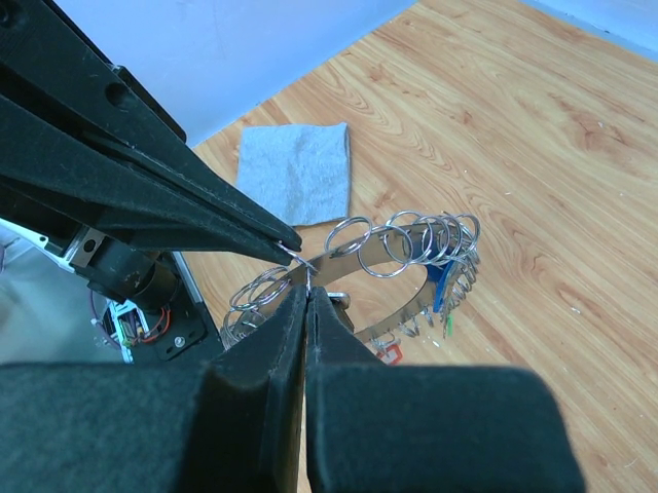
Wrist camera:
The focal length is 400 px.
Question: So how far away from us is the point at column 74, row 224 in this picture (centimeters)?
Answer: 17.1 cm

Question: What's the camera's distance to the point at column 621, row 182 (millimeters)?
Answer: 484 mm

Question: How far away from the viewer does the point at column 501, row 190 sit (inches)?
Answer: 20.5 in

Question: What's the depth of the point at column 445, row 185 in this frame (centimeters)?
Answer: 54.5 cm

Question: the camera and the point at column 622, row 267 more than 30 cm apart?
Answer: yep

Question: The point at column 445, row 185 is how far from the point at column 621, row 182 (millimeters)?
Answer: 208 mm

